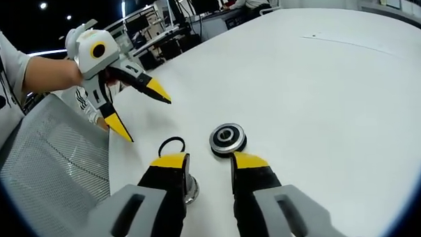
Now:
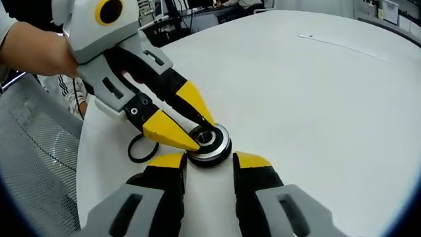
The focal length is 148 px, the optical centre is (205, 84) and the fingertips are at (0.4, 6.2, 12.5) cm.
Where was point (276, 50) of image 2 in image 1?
[281, 54]
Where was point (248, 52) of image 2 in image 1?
[255, 58]
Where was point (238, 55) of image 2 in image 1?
[246, 62]
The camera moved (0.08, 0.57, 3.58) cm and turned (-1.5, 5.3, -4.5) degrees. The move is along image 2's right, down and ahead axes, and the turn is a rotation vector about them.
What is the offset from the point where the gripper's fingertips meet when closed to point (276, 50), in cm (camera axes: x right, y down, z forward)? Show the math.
In image 1: (281, 54)
Lens distortion: too large to triangulate
Estimated depth ≈ 29.1 cm
Right of the camera ≈ 15.6 cm
Down from the camera ≈ -7.4 cm
Offset = (right, down, depth) - fingertips = (15.6, -7.4, 29.1) - (0.4, 6.2, 12.5) = (15.2, -13.6, 16.6) cm
If I closed now, would that point be between the fingertips? no
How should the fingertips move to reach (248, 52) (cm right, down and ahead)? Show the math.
In image 1: (255, 58)
Lens distortion: small
Corrected for the turn = (255, 58) rotated by (1.5, -5.3, 4.5) degrees = (242, 58)
Disparity in x = 242 - 248 = -6 px, too small to triangulate
Estimated depth ≈ 31.4 cm
Right of the camera ≈ 9.7 cm
Down from the camera ≈ -7.0 cm
Offset = (right, down, depth) - fingertips = (9.7, -7.0, 31.4) - (0.4, 6.2, 12.5) = (9.3, -13.2, 18.9) cm
If I closed now, would that point be between the fingertips? no
